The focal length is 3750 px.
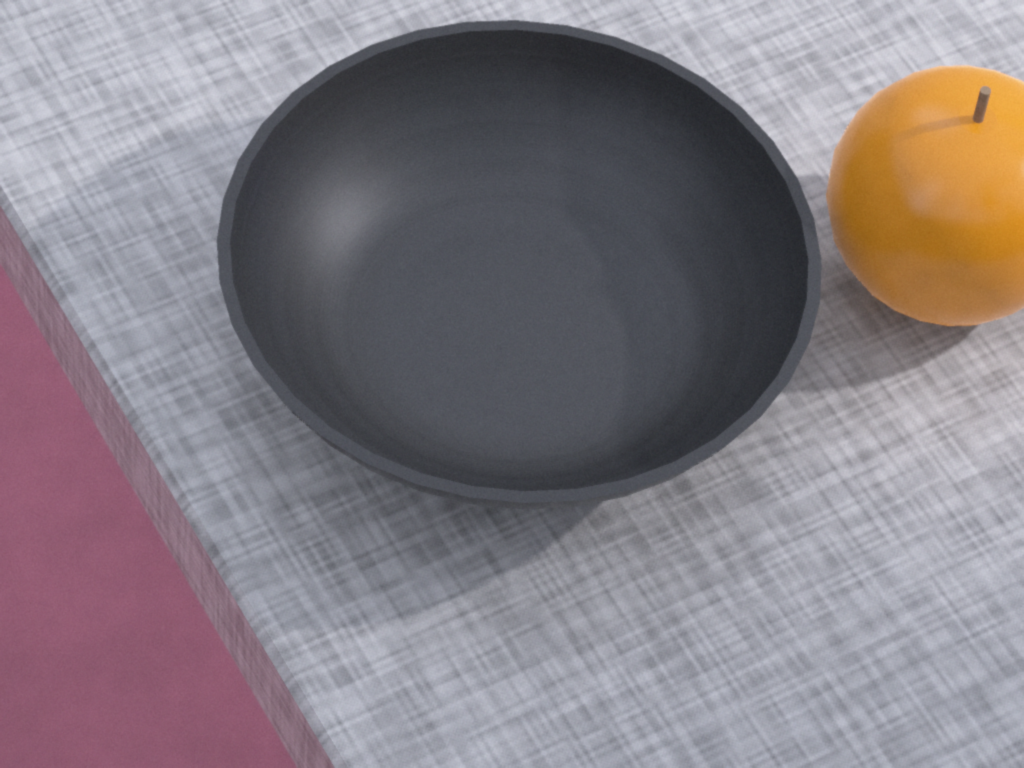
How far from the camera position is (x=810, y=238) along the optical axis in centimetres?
85.2

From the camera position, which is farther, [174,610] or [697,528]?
[174,610]

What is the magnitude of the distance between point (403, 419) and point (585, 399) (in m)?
0.042

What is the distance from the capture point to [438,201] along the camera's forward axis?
88.6 cm

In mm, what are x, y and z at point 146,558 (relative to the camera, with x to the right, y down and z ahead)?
(-162, 78, 1666)

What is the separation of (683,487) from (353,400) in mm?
77

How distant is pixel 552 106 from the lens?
889 mm

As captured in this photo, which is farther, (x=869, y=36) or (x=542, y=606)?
(x=869, y=36)

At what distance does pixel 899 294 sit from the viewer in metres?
0.857

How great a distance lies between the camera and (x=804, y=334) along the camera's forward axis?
83.6 cm

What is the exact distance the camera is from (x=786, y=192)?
2.823ft

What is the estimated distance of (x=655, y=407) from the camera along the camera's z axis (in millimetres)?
856

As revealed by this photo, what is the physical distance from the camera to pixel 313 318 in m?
0.859

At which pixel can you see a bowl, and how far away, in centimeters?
(519, 263), 87.9 centimeters

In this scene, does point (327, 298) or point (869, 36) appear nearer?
point (327, 298)

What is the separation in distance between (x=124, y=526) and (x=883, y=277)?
863 millimetres

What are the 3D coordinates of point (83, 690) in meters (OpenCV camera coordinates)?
(-0.186, 0.133, 1.624)

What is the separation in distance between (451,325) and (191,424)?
6.5 centimetres
